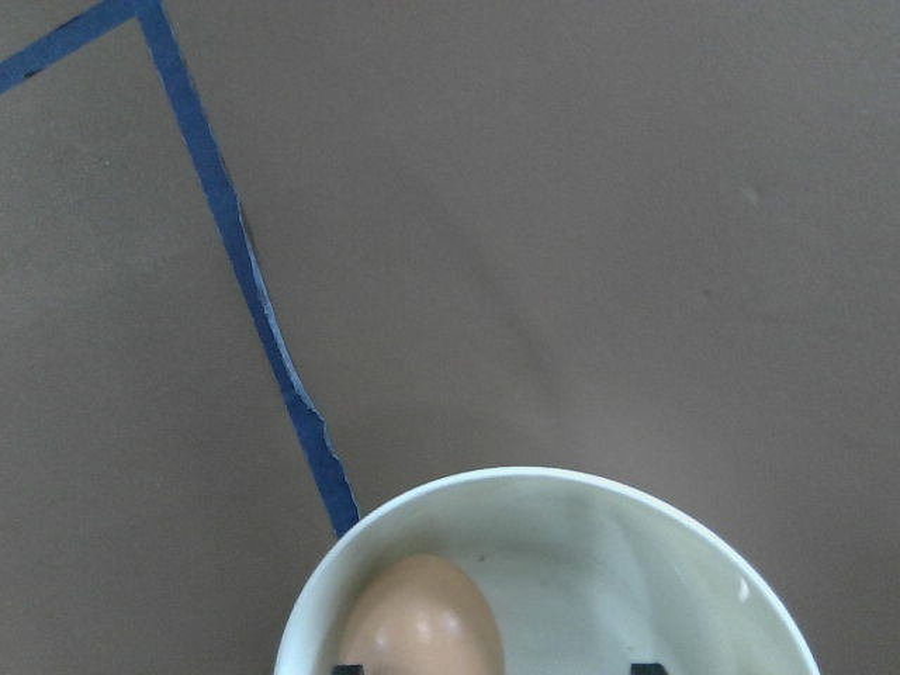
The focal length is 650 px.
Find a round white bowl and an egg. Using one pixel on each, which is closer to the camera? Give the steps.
Round white bowl: pixel (601, 580), depth ≈ 18.5 cm
Egg: pixel (419, 619), depth ≈ 16.1 cm
Comparison: 16.1 < 18.5
Closer: egg
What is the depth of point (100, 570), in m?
0.22
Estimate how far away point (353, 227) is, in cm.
20.0
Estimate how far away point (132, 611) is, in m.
0.22
